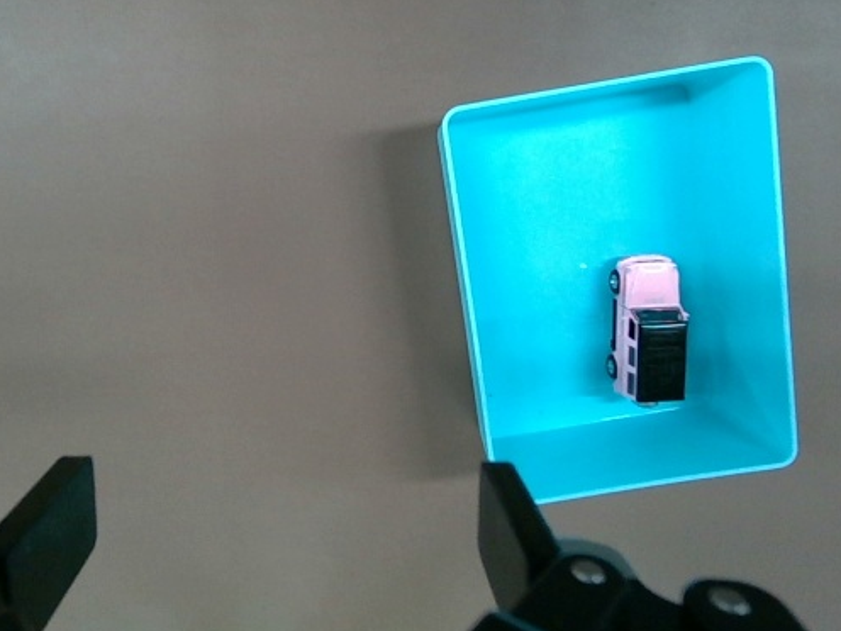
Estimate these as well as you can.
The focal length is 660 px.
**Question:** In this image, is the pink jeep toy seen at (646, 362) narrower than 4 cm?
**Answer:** nope

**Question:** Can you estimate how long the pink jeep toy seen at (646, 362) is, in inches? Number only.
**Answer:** 4.7

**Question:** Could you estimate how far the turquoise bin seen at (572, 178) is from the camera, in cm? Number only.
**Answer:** 56.7

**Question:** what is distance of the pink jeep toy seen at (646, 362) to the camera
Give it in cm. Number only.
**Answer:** 52.4

